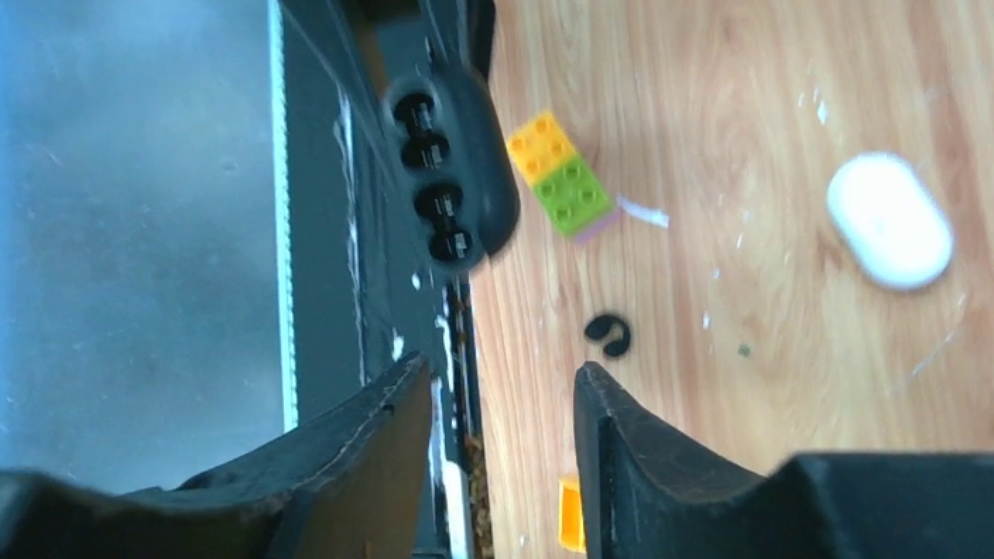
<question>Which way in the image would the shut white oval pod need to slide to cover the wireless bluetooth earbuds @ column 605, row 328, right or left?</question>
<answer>left</answer>
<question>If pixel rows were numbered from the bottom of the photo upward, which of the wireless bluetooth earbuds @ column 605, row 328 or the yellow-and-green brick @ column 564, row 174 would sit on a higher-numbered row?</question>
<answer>the yellow-and-green brick</answer>
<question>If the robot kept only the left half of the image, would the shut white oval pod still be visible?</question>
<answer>no</answer>
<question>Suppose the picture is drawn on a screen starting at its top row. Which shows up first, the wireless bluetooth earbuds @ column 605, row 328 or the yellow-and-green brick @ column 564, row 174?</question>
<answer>the yellow-and-green brick</answer>
